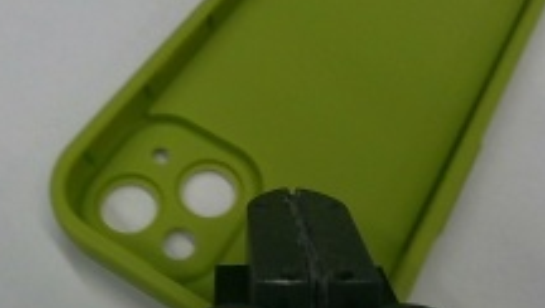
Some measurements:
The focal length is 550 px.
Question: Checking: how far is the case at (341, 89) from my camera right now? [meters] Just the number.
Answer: 0.145

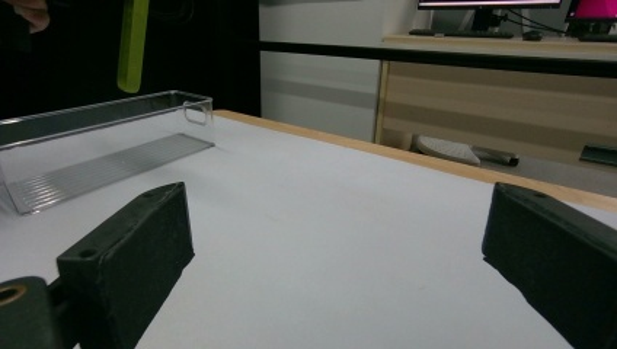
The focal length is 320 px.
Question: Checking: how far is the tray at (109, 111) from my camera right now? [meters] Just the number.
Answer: 0.433

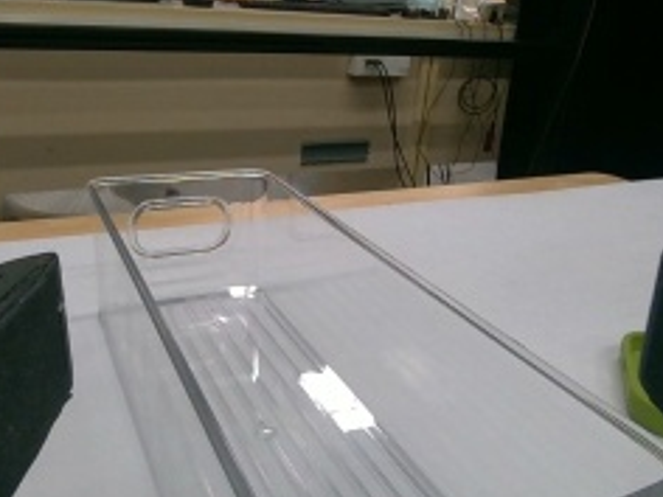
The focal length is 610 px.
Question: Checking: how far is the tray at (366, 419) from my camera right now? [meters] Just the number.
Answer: 0.261

